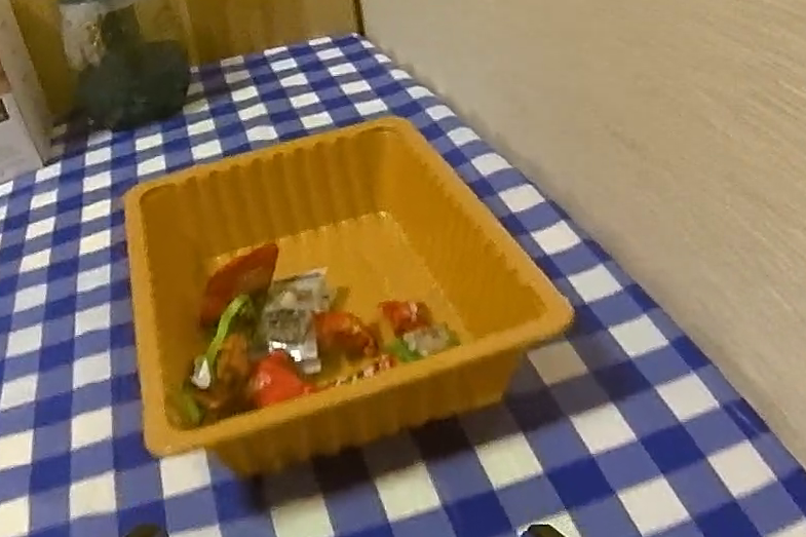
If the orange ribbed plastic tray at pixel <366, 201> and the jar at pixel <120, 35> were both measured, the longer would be the orange ribbed plastic tray.
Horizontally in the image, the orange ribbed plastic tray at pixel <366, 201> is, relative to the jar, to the right.
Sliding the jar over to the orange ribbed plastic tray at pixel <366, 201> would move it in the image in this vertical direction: down.
